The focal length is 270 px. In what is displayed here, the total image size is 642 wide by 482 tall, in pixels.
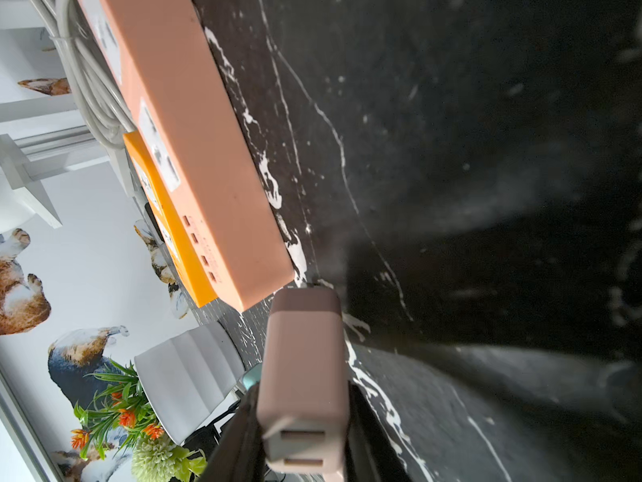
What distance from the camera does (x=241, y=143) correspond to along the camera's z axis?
0.378 feet

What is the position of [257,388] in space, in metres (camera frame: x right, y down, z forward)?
(-0.021, 0.044, 0.085)

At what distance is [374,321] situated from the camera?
9.9 centimetres

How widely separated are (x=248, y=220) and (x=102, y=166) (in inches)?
33.50

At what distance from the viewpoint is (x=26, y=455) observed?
1.908 ft

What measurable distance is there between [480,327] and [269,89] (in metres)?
0.089

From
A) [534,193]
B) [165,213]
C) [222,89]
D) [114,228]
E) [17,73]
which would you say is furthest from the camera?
[114,228]

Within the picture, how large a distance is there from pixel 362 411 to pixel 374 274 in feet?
0.124

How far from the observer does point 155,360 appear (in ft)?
1.116

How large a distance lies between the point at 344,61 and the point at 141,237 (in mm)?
857

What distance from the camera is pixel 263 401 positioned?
2.91 inches

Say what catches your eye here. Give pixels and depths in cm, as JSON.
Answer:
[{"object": "pink plug", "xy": [302, 376], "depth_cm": 7.8}, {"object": "pink power strip", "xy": [198, 159], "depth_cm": 10.8}]

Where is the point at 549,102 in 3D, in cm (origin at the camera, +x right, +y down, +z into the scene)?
(3.4, -1.9, 4.3)

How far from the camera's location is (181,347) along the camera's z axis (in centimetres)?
36.3

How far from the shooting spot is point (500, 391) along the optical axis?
7.1cm

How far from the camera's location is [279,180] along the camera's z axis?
108 millimetres

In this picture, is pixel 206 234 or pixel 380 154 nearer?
pixel 380 154

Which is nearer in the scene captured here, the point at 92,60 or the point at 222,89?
the point at 222,89
